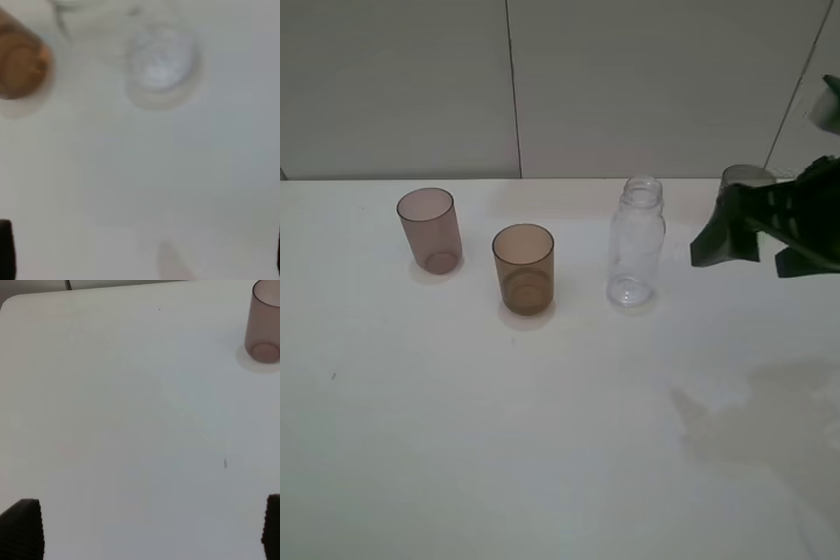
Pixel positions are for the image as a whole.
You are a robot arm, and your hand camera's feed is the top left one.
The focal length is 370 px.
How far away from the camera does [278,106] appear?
262mm

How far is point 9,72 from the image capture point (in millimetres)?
291

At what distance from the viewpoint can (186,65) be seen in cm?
29.1

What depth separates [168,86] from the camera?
0.967ft

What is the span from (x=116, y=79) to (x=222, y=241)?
0.507ft

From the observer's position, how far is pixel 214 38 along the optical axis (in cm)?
28.5

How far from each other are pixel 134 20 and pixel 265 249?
0.677 ft

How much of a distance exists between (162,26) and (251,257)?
7.45 inches

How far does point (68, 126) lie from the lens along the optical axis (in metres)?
0.325

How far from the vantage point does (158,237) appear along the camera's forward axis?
11.23 inches

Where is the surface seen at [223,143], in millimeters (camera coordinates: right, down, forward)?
(62, 2, 273)

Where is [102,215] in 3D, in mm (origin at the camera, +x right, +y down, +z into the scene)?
(-31, 63, 303)

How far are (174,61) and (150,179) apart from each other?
97 mm

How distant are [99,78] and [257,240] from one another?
0.593 feet

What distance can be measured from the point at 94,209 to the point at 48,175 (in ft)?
0.178

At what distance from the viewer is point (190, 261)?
0.274 m

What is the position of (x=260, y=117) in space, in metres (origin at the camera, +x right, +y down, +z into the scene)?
(0.086, -0.016, 0.266)

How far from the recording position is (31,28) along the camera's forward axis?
0.352 m
